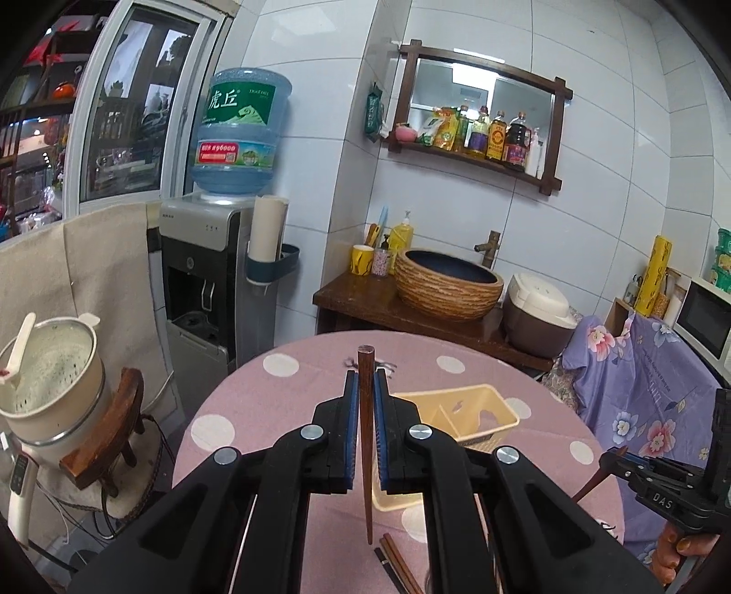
the surface at column 435, row 365 further from lens than the surface at column 186, row 350
Yes or no?
=> No
The surface at column 509, row 235 vs the surface at column 322, row 355: is the first one farther from the camera? Yes or no?
=> Yes
In this picture, how far from the camera is the surface at column 150, row 148?
=> Approximately 23.4 in
